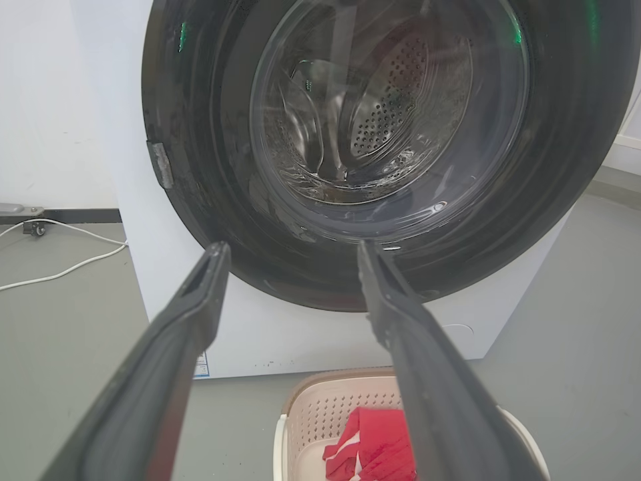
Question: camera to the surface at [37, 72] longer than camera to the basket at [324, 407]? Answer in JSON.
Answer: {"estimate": true}

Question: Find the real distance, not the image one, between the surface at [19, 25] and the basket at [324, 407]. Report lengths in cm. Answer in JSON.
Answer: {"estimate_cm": 106.7}

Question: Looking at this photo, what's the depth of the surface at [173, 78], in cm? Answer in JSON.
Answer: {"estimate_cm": 29.1}

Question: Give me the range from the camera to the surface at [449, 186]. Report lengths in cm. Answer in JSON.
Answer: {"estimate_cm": 45.1}

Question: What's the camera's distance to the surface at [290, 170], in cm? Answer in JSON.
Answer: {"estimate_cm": 42.3}

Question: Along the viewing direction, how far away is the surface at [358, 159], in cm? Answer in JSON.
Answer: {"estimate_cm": 44.4}

